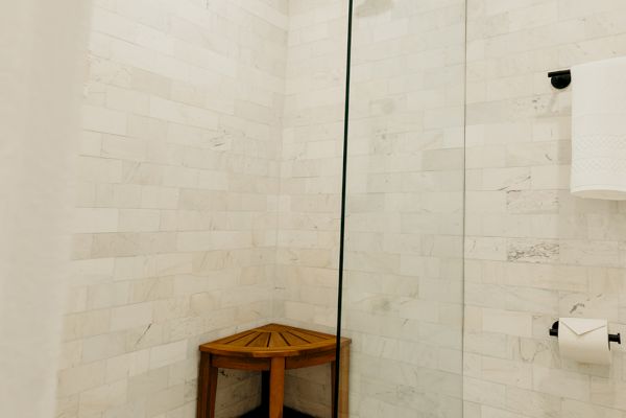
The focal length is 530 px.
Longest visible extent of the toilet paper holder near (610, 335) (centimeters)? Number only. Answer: 15.0
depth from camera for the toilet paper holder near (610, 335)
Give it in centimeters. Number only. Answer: 110.5
